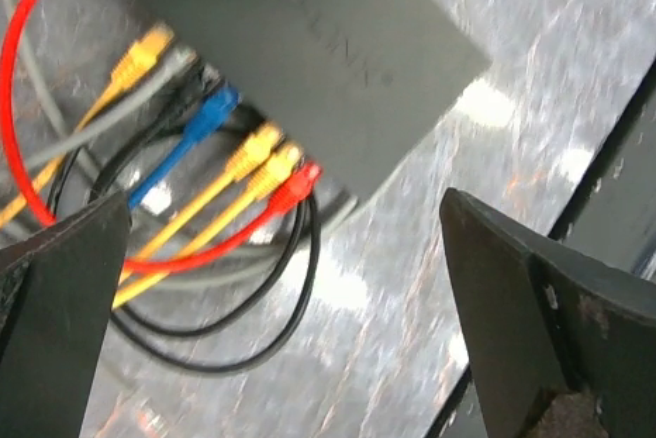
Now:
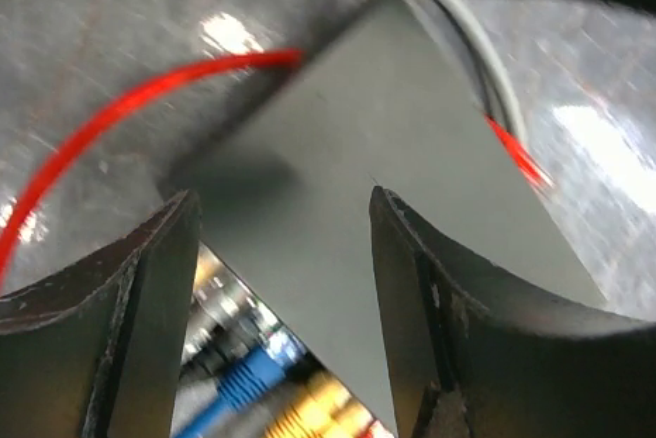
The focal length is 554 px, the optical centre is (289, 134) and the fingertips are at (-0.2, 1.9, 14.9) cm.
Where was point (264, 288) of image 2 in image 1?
[211, 54]
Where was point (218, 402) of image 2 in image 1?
[184, 140]
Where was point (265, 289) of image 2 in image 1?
[211, 55]
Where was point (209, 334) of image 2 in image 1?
[169, 91]
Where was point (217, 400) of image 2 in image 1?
[183, 139]
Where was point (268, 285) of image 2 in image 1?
[214, 52]
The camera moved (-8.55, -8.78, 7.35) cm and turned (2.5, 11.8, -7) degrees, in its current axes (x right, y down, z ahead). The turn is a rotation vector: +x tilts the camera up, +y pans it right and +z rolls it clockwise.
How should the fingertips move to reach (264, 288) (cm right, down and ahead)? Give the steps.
Same point in image 1: (211, 54)
Lens distortion: small
With the camera's turn undone = (211, 54) rotated by (-2.5, -11.8, 7) degrees = (100, 59)
Disparity in y = 59 - 288 = -229 px
Pixels from centre = 59 - 134 = -75 px
Depth = (focal length * move down - pixels from centre * move ahead) / disparity = (554 * (-8.78) - (-75) * 7.35) / (-229) = (-4864.12 - (-551.25)) / (-229) = -4312.87 / (-229) = 18.8 cm
Right of the camera = (x - centre x) * depth / focal length = (264 - 289) * 18.8 / 554 = -0.8 cm
Down from the camera = (y - centre y) * depth / focal length = (288 - 134) * 18.8 / 554 = 5.2 cm
From the fingertips = (right, down, depth) - fingertips = (-0.8, 5.2, 18.8) - (-0.2, 1.9, 14.9) = (-0.6, 3.3, 3.9) cm
If I closed now, would that point be between the fingertips? no
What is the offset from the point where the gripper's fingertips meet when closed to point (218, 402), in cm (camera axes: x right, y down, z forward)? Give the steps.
Same point in image 1: (184, 140)
Lens distortion: small
With the camera's turn undone = (184, 140) rotated by (-2.5, -11.8, 7) degrees = (58, 144)
Disparity in y = 144 - 402 = -258 px
Pixels from centre = 144 - 134 = 10 px
Depth = (focal length * move down - pixels from centre * move ahead) / disparity = (554 * (-8.78) - 10 * 7.35) / (-258) = (-4864.12 - 73.5) / (-258) = -4937.62 / (-258) = 19.1 cm
Right of the camera = (x - centre x) * depth / focal length = (218 - 289) * 19.1 / 554 = -2.4 cm
Down from the camera = (y - centre y) * depth / focal length = (402 - 134) * 19.1 / 554 = 9.2 cm
From the fingertips = (right, down, depth) - fingertips = (-2.4, 9.2, 19.1) - (-0.2, 1.9, 14.9) = (-2.2, 7.3, 4.2) cm
If I closed now, would that point be between the fingertips? no
